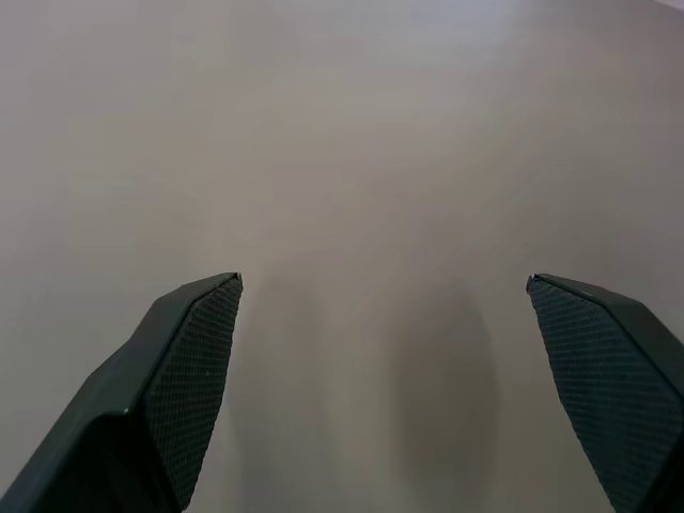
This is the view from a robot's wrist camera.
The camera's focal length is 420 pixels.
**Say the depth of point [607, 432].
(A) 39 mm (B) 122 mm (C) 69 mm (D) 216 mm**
(C)

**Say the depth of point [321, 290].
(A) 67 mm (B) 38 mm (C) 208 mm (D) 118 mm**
(D)

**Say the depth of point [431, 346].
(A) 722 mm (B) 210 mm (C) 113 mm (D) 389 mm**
(C)

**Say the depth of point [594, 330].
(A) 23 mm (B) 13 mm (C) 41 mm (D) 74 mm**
(D)

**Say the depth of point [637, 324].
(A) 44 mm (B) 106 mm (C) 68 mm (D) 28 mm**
(C)

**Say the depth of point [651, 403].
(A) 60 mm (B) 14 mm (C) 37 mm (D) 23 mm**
(A)

